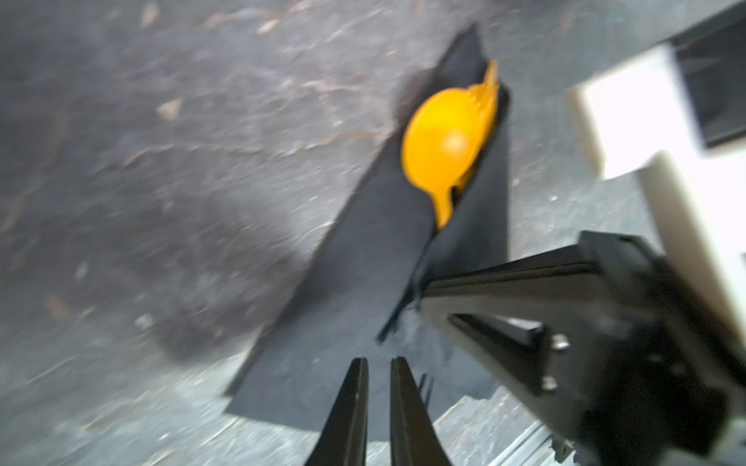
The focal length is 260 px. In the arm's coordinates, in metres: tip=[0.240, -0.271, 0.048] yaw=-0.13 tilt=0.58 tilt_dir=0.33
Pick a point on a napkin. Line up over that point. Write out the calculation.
Napkin: at (355, 275)
Going straight down, the gripper lands at: (335, 322)
Gap right in the picture ≈ 0.011 m
Gap up in the picture ≈ 0.021 m
Picture right, in the arm's axes = (cos(yaw), sin(yaw)) = (cos(-0.13), sin(-0.13)) = (0.992, -0.130)
Picture up, in the arm's axes = (-sin(yaw), cos(yaw)) = (0.130, 0.992)
Move = gap right · picture right + gap up · picture up = 0.011 · (0.992, -0.130) + 0.021 · (0.130, 0.992) = (0.014, 0.019) m
New position = tip + move = (0.240, -0.271) + (0.014, 0.019) = (0.254, -0.252) m
Length of the move = √(0.014² + 0.019²) = 0.024 m
Already lined up (within 0.02 m)? 0.024 ≥ 0.02, so no
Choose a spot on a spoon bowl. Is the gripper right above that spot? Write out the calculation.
Spoon bowl: at (446, 141)
Going straight down, the gripper lands at: (335, 322)
Gap right in the picture ≈ 0.052 m
Gap up in the picture ≈ 0.079 m
Picture right, in the arm's axes = (cos(yaw), sin(yaw)) = (cos(-0.13), sin(-0.13)) = (0.992, -0.130)
Picture up, in the arm's axes = (-sin(yaw), cos(yaw)) = (0.130, 0.992)
Move = gap right · picture right + gap up · picture up = 0.052 · (0.992, -0.130) + 0.079 · (0.130, 0.992) = (0.062, 0.072) m
New position = tip + move = (0.240, -0.271) + (0.062, 0.072) = (0.302, -0.199) m
Length of the move = √(0.062² + 0.072²) = 0.095 m
Lined up (within 0.02 m)? 0.095 ≥ 0.02, so no
